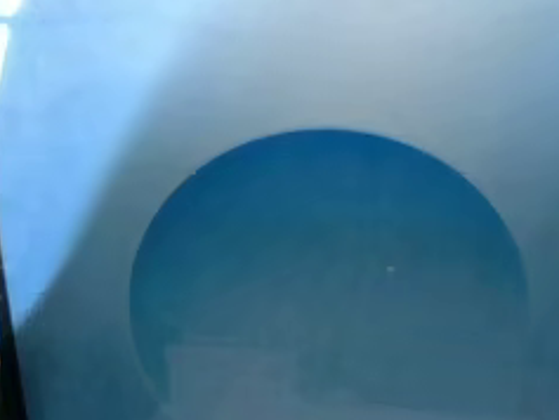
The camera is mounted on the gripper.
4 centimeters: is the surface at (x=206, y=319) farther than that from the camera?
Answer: Yes
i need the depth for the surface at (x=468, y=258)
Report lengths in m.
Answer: The surface at (x=468, y=258) sits about 0.081 meters away.
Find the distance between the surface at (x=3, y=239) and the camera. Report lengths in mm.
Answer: It's about 86 millimeters away.
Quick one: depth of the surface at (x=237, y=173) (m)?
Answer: 0.080 meters or so.
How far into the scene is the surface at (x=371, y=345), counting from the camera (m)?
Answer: Somewhere near 0.086 meters.
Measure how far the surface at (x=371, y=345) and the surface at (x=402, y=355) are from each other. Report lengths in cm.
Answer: I'd say 0.4 centimeters.
